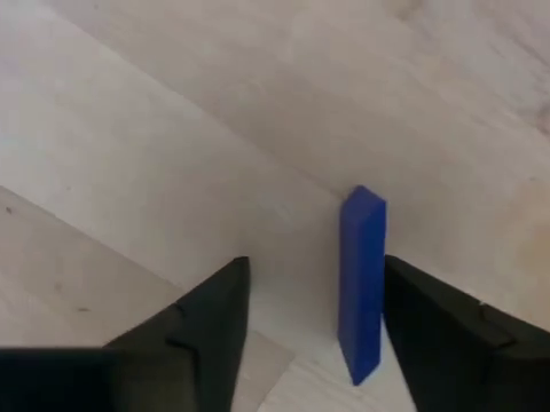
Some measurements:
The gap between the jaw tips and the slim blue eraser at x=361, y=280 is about 2 centimetres.
